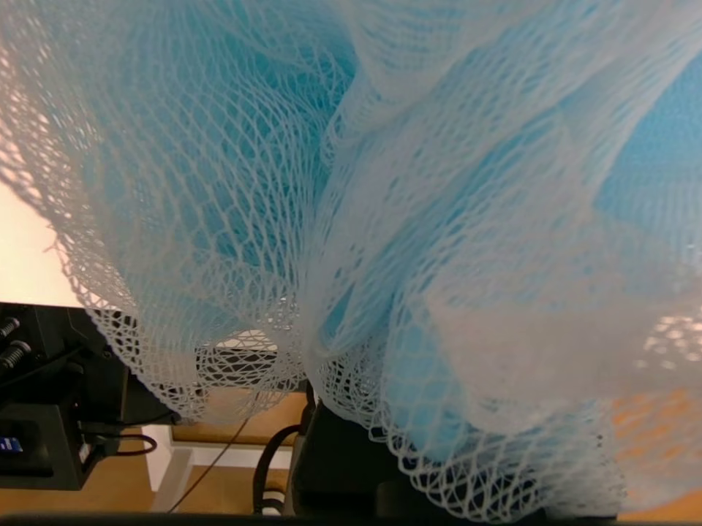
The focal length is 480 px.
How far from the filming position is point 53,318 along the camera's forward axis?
469mm

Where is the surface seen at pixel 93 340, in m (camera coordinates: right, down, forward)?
(-0.249, 0.076, 0.480)

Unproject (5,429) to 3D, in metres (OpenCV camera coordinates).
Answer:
(-0.329, 0.160, 0.478)

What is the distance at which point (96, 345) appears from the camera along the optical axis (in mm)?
484

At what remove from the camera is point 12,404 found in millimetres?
459

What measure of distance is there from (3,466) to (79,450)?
0.068m

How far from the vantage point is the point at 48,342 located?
0.480 meters

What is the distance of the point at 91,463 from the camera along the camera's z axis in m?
0.522

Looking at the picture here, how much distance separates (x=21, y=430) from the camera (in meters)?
0.479

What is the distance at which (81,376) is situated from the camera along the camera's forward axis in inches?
19.74

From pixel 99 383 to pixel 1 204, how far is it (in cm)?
26.8

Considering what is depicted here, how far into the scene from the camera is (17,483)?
1.648 ft

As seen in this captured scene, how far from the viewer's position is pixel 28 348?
18.96 inches

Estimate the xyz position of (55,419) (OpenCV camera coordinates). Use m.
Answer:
(-0.279, 0.149, 0.471)
